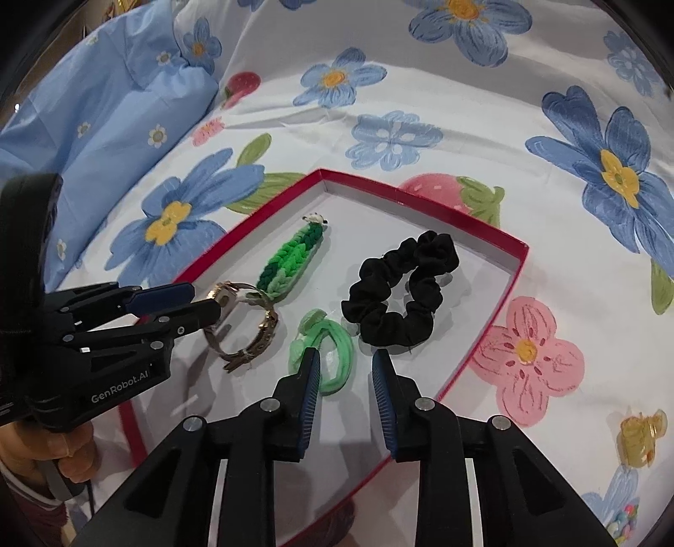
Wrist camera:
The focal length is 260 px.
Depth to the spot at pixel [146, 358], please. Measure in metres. 0.087
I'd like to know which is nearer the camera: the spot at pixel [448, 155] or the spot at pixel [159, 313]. spot at pixel [159, 313]
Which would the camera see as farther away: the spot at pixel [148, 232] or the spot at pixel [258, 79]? spot at pixel [258, 79]
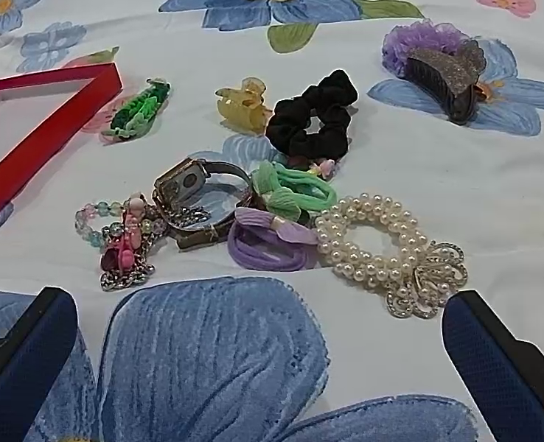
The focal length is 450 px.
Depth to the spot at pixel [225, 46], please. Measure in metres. 0.443
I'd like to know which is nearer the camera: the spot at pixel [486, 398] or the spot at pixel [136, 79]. spot at pixel [486, 398]
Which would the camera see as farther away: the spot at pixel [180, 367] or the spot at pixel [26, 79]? spot at pixel [26, 79]
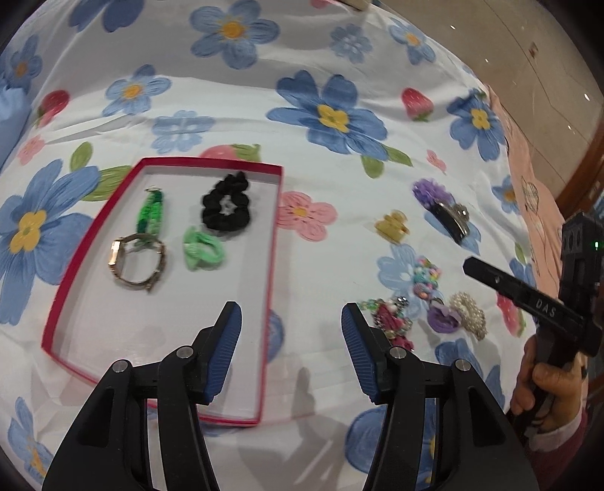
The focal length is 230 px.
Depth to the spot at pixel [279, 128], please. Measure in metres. 0.379
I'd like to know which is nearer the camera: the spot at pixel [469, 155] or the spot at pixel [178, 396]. spot at pixel [178, 396]
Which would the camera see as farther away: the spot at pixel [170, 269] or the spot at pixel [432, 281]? spot at pixel [432, 281]
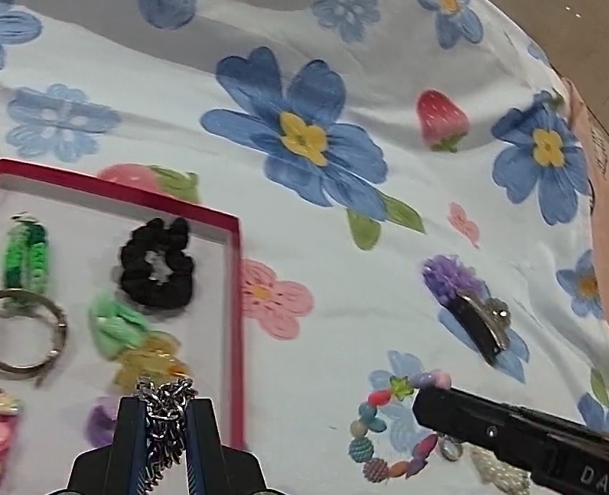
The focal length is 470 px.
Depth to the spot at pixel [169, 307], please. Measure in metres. 0.316
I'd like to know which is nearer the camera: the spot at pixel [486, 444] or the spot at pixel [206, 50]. spot at pixel [486, 444]
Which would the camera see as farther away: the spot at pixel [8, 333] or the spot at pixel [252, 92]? spot at pixel [252, 92]
